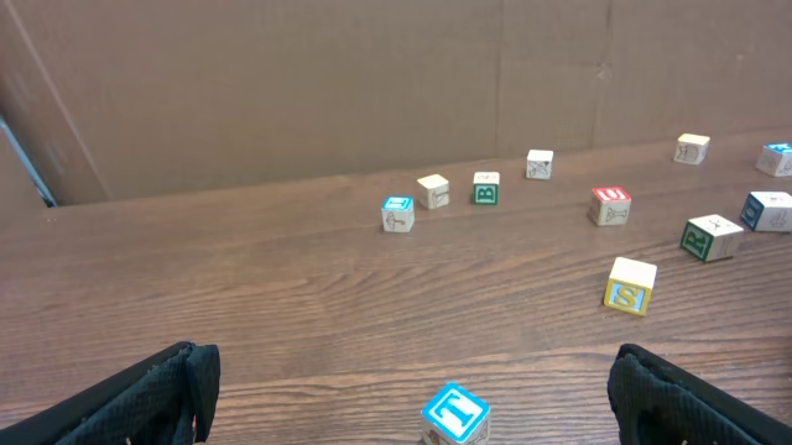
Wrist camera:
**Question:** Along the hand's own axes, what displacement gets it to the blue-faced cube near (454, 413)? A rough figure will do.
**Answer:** right by 3 cm, then down by 13 cm, then forward by 9 cm

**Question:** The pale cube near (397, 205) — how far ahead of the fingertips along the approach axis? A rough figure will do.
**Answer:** roughly 35 cm

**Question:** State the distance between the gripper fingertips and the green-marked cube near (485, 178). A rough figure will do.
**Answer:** roughly 42 cm

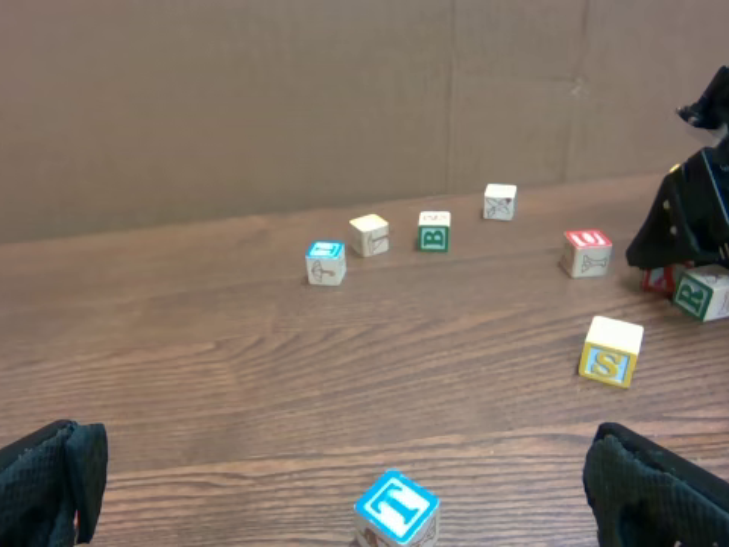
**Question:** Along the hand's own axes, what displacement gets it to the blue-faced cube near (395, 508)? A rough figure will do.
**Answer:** right by 3 cm, then down by 13 cm, then forward by 9 cm

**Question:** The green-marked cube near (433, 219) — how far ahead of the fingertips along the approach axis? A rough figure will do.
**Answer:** roughly 40 cm

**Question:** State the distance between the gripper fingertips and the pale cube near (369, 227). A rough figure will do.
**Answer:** roughly 41 cm

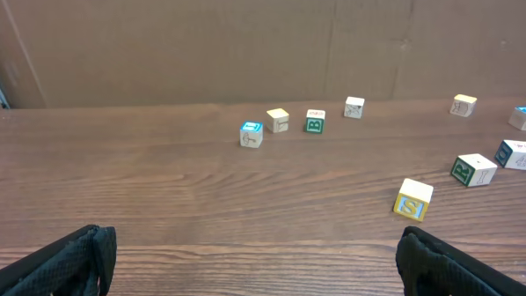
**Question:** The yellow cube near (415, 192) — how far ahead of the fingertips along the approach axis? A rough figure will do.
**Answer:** roughly 19 cm

